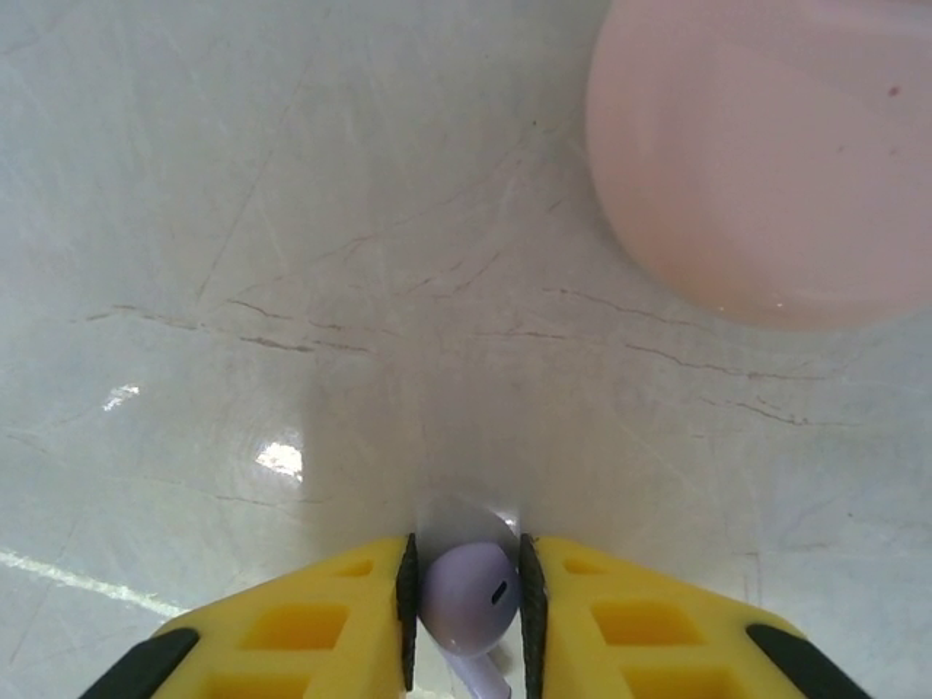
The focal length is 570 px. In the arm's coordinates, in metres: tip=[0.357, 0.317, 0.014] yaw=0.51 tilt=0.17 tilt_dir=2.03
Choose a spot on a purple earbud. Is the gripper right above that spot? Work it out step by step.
Purple earbud: pixel (469, 589)
Going straight down, the gripper lands at: (468, 567)
Offset right in the image: about 0.000 m
Offset up in the image: about 0.001 m
Image right, in the arm's axes = (cos(yaw), sin(yaw)) = (cos(0.51), sin(0.51)) = (0.873, 0.488)
Image up, in the arm's axes = (-sin(yaw), cos(yaw)) = (-0.488, 0.873)
Move = offset right * image right + offset up * image up = 0.000 * (0.873, 0.488) + 0.001 * (-0.488, 0.873) = (0.000, 0.001) m
Target = tip + move = (0.357, 0.317) + (0.000, 0.001) = (0.357, 0.318) m
Length of the move = sqrt(0.000^2 + 0.001^2) = 0.001 m
Lined up (within 0.02 m)? 0.001 < 0.02, so yes
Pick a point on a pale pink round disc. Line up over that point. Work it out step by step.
Pale pink round disc: pixel (771, 146)
Going straight down, the gripper lands at: (468, 567)
Offset right in the image: about 0.029 m
Offset up in the image: about 0.063 m
Image right, in the arm's axes = (cos(yaw), sin(yaw)) = (cos(0.51), sin(0.51)) = (0.873, 0.488)
Image up, in the arm's axes = (-sin(yaw), cos(yaw)) = (-0.488, 0.873)
Move = offset right * image right + offset up * image up = 0.029 * (0.873, 0.488) + 0.063 * (-0.488, 0.873) = (-0.005, 0.069) m
Target = tip + move = (0.357, 0.317) + (-0.005, 0.069) = (0.352, 0.386) m
Length of the move = sqrt((-0.005)^2 + 0.069^2) = 0.069 m
Lined up before the move (within 0.02 m)? 0.069 >= 0.02, so no
